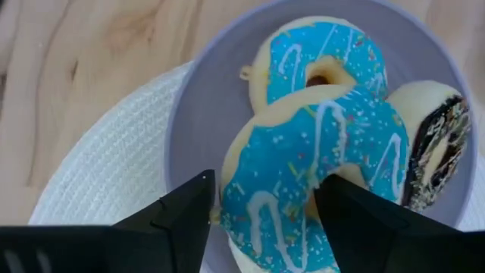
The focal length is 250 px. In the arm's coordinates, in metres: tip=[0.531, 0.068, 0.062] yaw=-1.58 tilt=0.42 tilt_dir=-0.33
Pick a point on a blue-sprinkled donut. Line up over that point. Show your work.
Blue-sprinkled donut: at (308, 136)
Going straight down, the gripper lands at: (267, 182)
Error right in the image ≈ 0.010 m
Error up in the image ≈ 0.019 m
Image right, in the arm's axes = (cos(yaw), sin(yaw)) = (cos(-1.58), sin(-1.58)) = (-0.009, -1.000)
Image up, in the arm's axes = (-sin(yaw), cos(yaw)) = (1.000, -0.009)
Move = error right × image right + error up × image up = 0.010 × (-0.009, -1.000) + 0.019 × (1.000, -0.009) = (0.019, -0.010) m
New position = tip + move = (0.531, 0.068) + (0.019, -0.010) = (0.550, 0.058) m
Length of the move = √(0.019² + (-0.010)²) = 0.021 m
Lined up already (within 0.02 m)? 0.021 ≥ 0.02, so no
